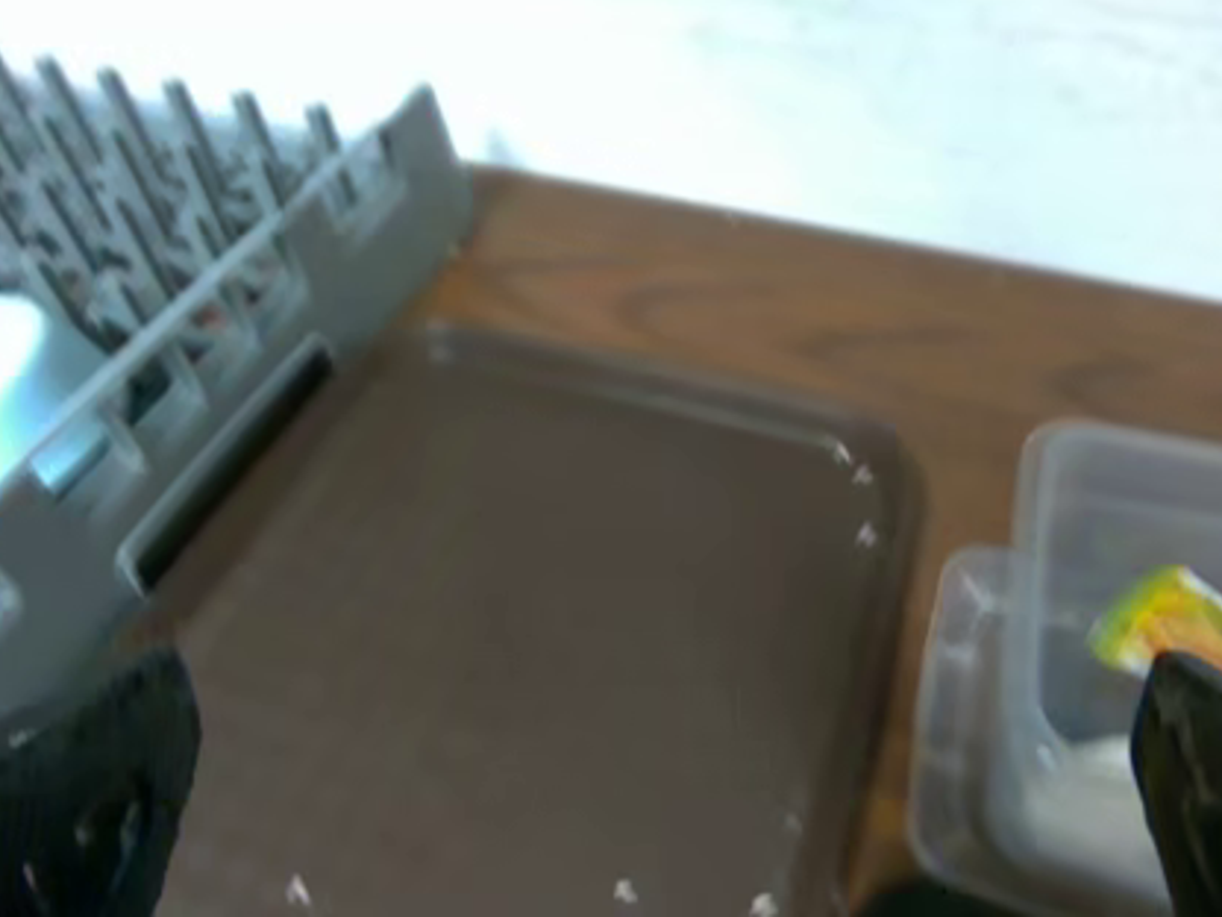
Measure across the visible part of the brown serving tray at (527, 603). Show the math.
Actual span ≈ 31.9 cm
Edges: (145, 623), (897, 623)
Apparent span = 897 − 145 = 752 px
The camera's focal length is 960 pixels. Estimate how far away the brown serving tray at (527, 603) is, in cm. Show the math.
Distance from the camera = focal length × actual span ÷ apparent span = 960 × 31.9 ÷ 752 = 40.7 cm
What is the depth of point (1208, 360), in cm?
49.7
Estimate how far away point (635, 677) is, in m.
0.385
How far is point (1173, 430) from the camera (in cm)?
46.6
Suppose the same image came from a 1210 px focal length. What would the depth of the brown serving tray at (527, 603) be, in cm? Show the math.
Distance from the camera = focal length × actual span ÷ apparent span = 1210 × 31.9 ÷ 752 = 51.3 cm
